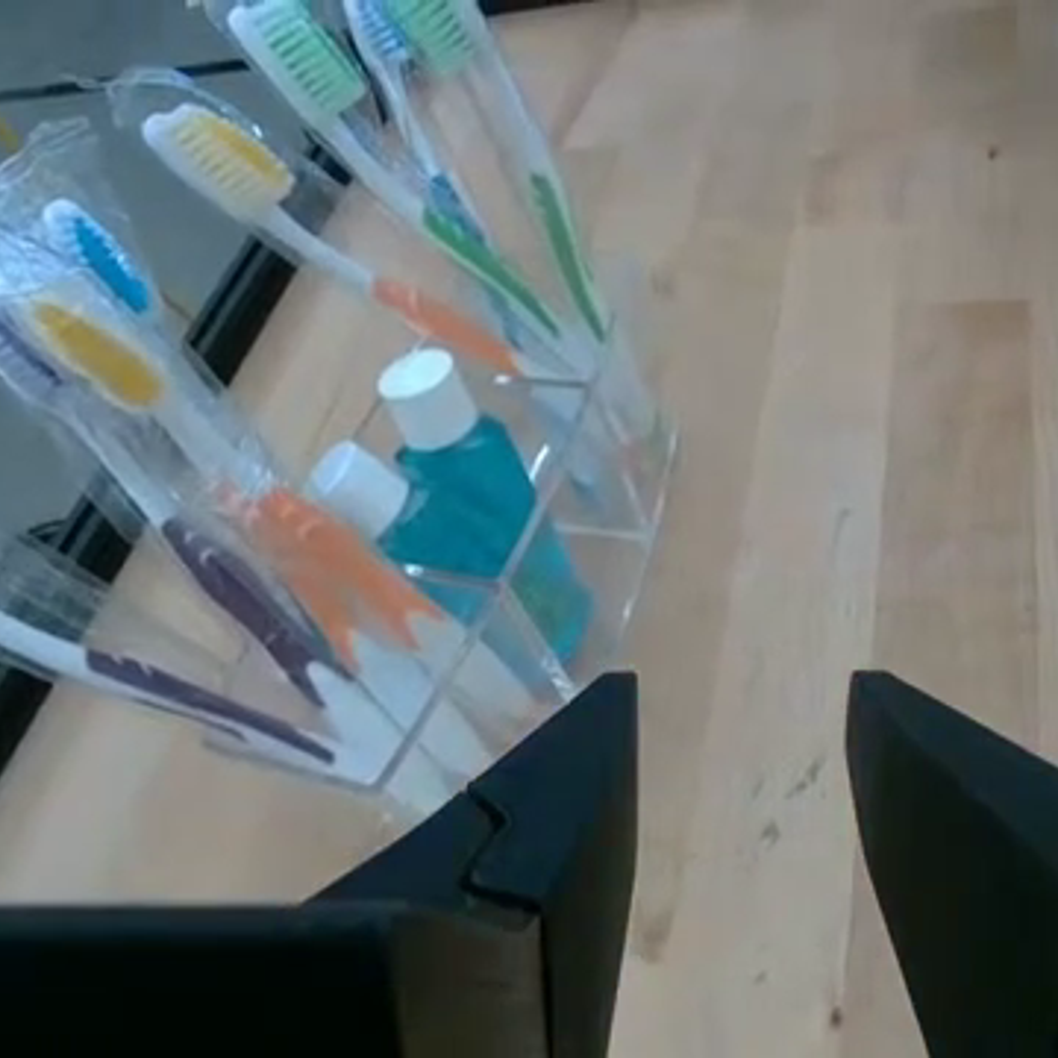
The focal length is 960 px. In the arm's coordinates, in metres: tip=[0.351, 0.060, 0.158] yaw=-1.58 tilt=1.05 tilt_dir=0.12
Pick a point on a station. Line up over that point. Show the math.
Station: pixel (471, 545)
Spot straight below the gripper: (838, 1024)
Error right in the image ≈ -0.082 m
Error up in the image ≈ 0.110 m
Image right, in the arm's axes = (cos(yaw), sin(yaw)) = (cos(-1.58), sin(-1.58)) = (-0.009, -1.000)
Image up, in the arm's axes = (-sin(yaw), cos(yaw)) = (1.000, -0.009)
Move = error right × image right + error up × image up = -0.082 × (-0.009, -1.000) + 0.110 × (1.000, -0.009) = (0.111, 0.081) m
Target = tip + move = (0.351, 0.060) + (0.111, 0.081) = (0.462, 0.141) m
Length of the move = √(0.111² + 0.081²) = 0.137 m
Lined up already (within 0.02 m)? 0.137 ≥ 0.02, so no
